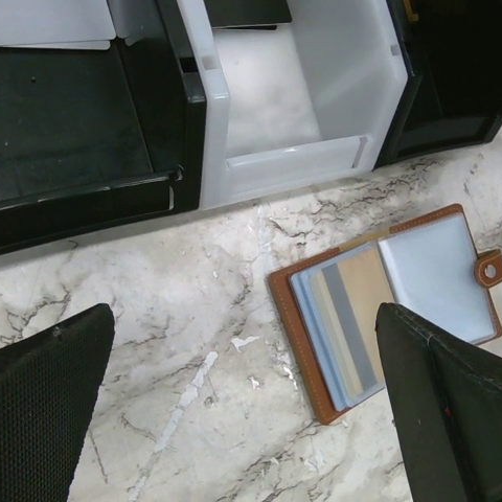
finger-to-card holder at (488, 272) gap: 22.5 cm
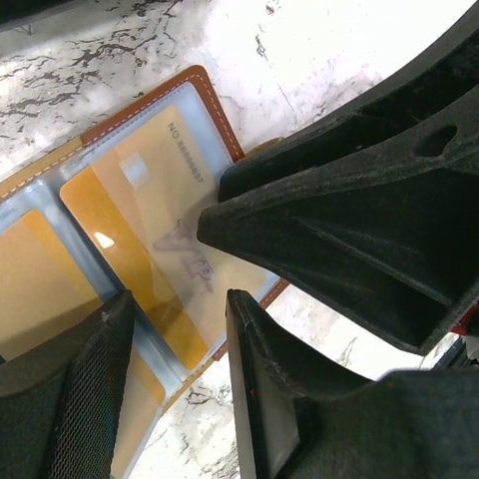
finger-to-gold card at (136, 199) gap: 3.7 cm
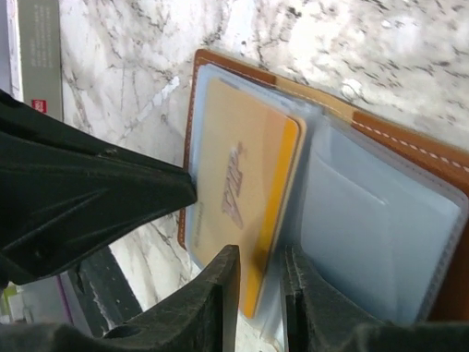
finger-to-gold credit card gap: 4.2 cm
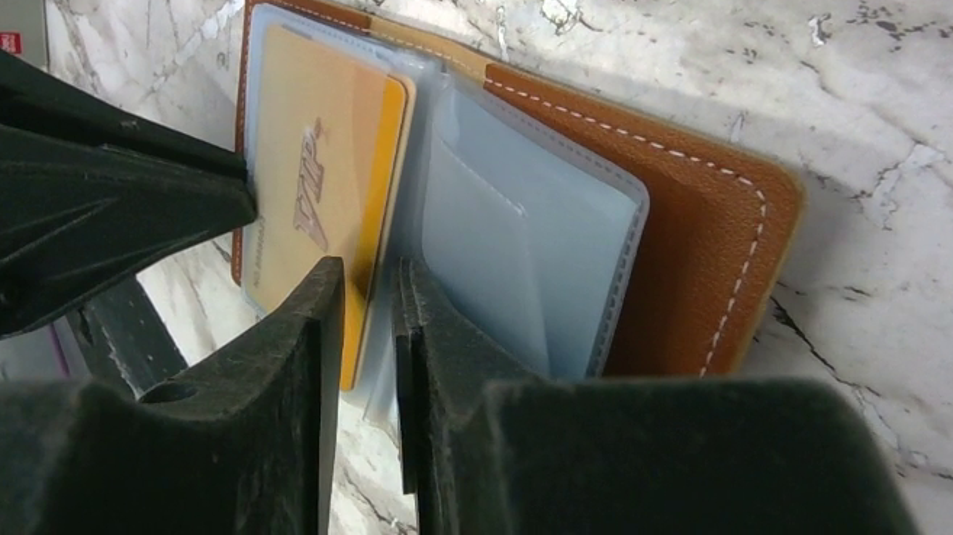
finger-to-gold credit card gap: 3.8 cm
